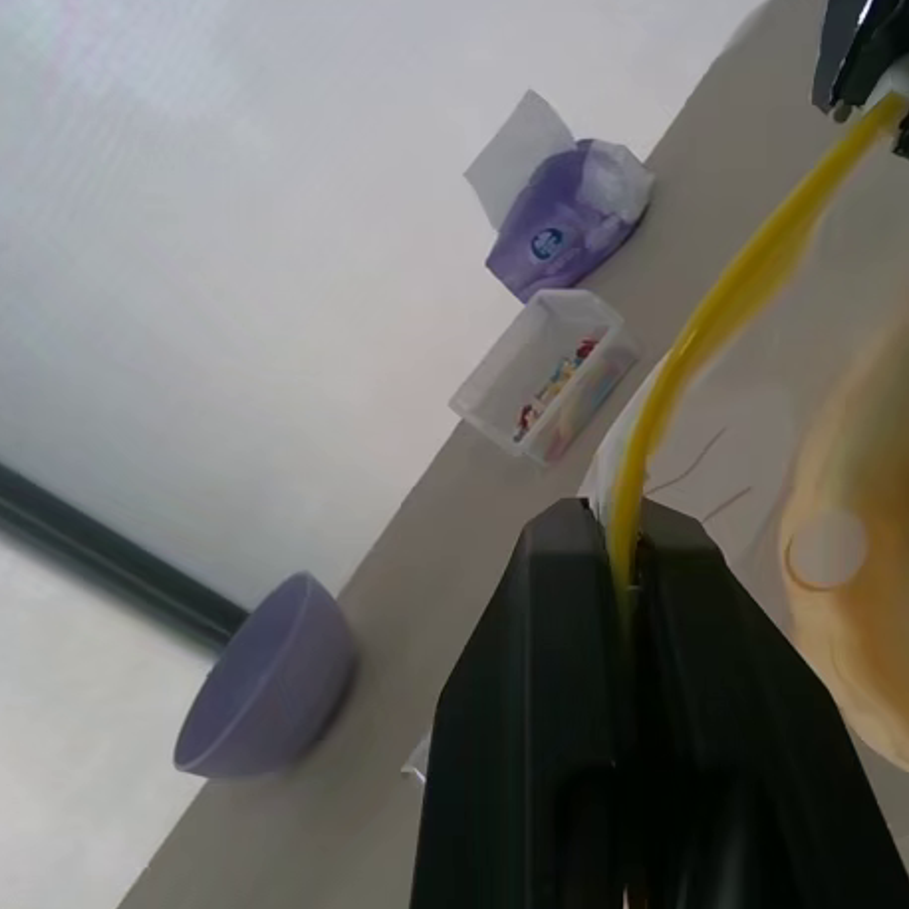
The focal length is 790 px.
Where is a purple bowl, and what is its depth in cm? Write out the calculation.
Position in the image: (270, 697)
Endpoints: (216, 776), (334, 600)
Apparent size = √((334 - 216)² + (776 - 600)²) = 212 px
Physical size ≈ 11.9 cm
Distance from the camera = focal length · physical size / apparent size = 790 · 11.9 / 212 = 44.3 cm
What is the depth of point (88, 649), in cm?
78.9
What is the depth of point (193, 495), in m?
0.81
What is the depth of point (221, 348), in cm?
80.1
